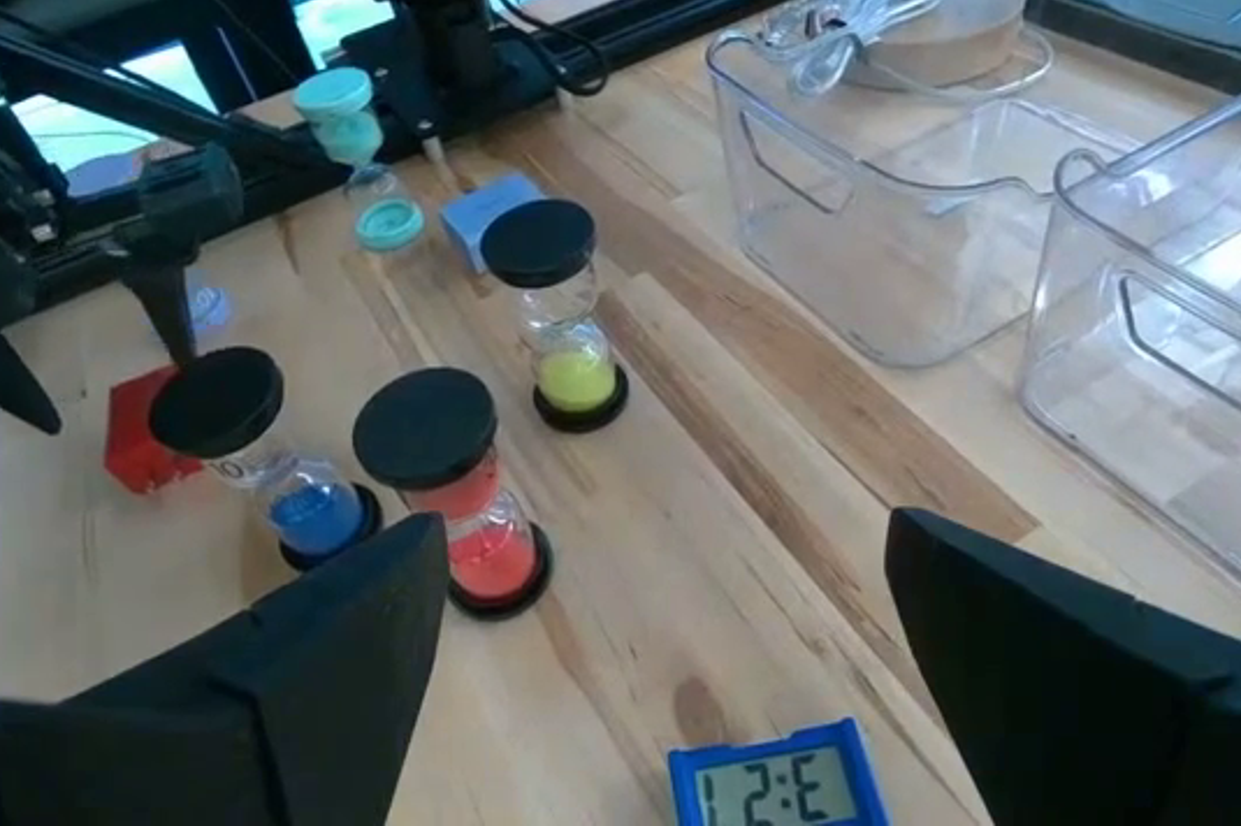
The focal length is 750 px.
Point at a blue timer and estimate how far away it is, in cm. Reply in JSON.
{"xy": [794, 780], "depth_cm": 23.6}
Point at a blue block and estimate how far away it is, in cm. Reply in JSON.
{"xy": [474, 209], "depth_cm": 44.6}
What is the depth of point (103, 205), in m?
0.31
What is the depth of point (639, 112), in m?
0.54
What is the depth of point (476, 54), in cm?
53.5
